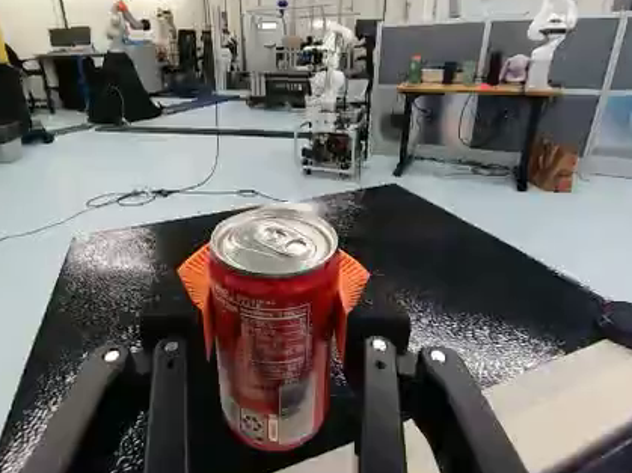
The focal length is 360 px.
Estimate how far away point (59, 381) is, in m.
0.258
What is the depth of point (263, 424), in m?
0.168
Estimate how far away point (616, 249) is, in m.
1.916
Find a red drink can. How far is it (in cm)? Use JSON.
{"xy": [273, 347], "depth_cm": 15.0}
